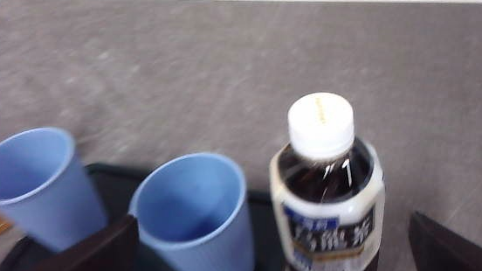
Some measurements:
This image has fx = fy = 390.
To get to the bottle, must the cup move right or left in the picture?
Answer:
right
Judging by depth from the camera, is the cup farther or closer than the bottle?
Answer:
farther
